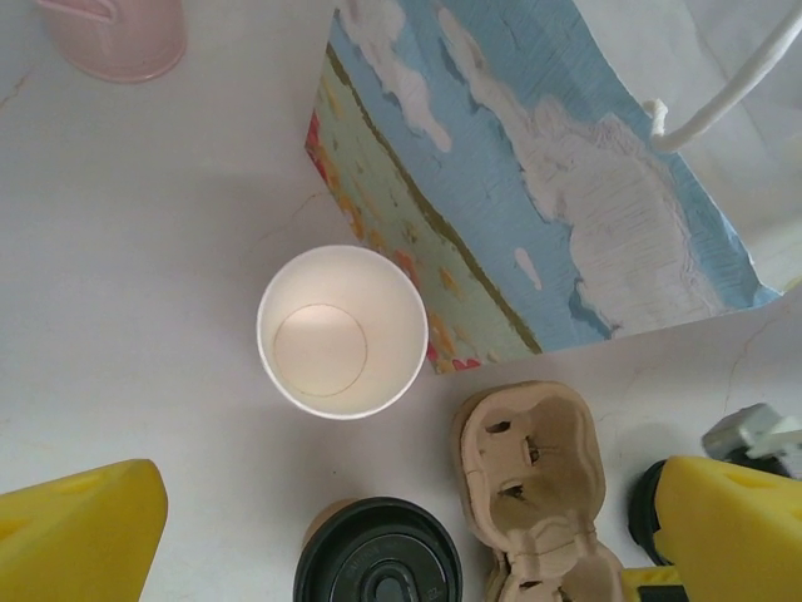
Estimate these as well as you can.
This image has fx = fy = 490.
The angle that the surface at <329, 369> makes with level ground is 3 deg.
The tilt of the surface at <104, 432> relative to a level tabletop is 0 deg.
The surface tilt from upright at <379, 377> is 6 deg.
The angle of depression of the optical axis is 68 deg.
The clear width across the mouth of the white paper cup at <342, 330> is 8.1 centimetres.
